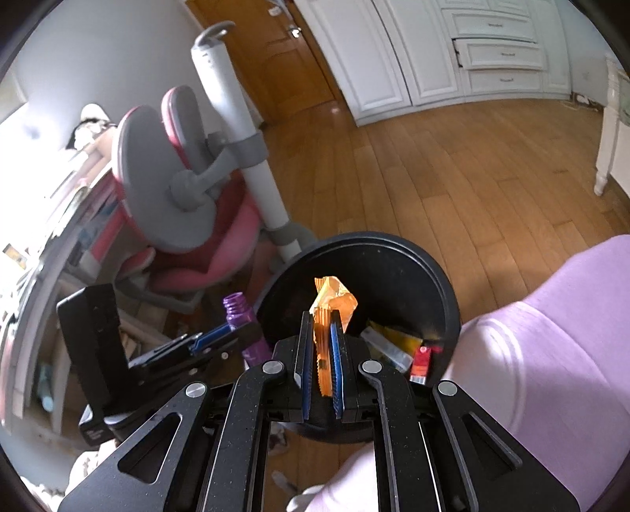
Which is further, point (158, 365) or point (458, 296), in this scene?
point (458, 296)

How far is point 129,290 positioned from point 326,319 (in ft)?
2.256

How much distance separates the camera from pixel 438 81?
1.172 metres

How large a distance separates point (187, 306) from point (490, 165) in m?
1.343

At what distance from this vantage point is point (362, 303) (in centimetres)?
46.1

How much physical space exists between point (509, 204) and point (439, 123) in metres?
0.820

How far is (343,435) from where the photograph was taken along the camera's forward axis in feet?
0.632

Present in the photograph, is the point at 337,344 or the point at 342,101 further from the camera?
the point at 342,101

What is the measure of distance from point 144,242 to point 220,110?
35.5cm

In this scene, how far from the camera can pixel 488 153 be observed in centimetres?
89.8

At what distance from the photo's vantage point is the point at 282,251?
773mm

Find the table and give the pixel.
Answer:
(621, 156)

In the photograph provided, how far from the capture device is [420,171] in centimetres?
101.9

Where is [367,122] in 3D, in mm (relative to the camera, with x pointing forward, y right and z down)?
(1531, 382, -1017)

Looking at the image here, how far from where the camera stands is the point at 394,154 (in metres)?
1.179

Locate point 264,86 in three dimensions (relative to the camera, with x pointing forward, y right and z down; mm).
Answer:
(2210, -585, -2017)

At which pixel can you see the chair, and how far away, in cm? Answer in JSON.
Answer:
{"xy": [189, 205], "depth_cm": 50.1}

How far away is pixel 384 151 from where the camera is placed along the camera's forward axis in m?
1.238
